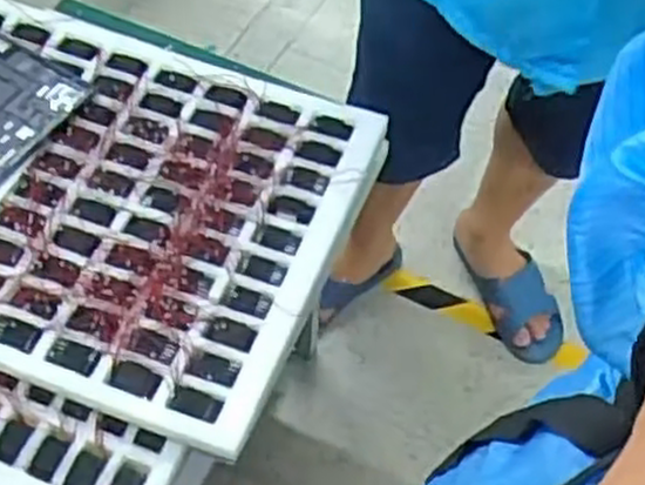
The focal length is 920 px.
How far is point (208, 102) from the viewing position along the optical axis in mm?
911

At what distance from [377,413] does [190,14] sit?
979mm

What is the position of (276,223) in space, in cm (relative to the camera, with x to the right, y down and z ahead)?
(-4.3, -1.7, 84.2)

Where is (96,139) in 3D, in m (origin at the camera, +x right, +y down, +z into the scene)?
(-0.219, -0.100, 0.885)

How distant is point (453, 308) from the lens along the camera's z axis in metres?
1.458

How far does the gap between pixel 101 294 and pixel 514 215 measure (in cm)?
76.1

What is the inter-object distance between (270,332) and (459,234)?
79.0cm

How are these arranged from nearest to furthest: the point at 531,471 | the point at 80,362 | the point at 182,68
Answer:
the point at 531,471 < the point at 80,362 < the point at 182,68

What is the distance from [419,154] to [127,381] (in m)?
0.476

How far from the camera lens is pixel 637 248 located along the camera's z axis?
0.314 meters

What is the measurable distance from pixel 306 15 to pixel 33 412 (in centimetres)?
131.2

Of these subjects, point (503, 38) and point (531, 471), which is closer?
point (531, 471)

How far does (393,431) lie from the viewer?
4.411ft

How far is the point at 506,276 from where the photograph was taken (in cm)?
144.6

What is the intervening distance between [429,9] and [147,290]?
39.3cm

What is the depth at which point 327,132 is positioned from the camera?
0.895 metres

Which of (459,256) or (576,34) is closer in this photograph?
(576,34)

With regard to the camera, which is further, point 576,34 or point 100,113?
point 100,113

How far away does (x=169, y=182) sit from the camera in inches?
33.66

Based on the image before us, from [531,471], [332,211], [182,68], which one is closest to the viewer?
[531,471]

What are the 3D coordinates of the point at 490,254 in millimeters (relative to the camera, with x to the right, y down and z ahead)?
(266, 19, 1458)

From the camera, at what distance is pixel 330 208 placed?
835 mm

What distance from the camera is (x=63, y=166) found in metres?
0.863
